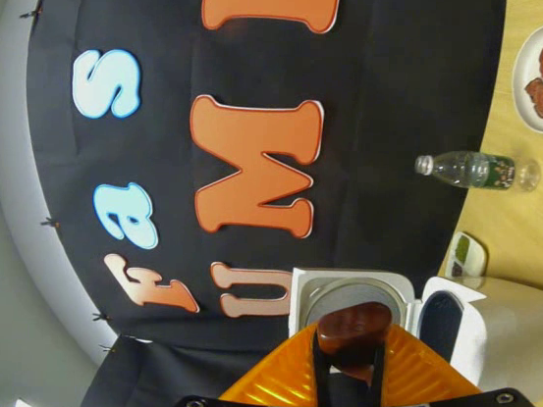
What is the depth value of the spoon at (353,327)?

4.4 inches.

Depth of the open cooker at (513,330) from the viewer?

Somewhere near 9.3 inches.

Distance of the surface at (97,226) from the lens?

Close to 36.4 inches.

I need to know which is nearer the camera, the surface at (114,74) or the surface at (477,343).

The surface at (477,343), I think.

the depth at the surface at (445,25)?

20.3 inches from the camera.

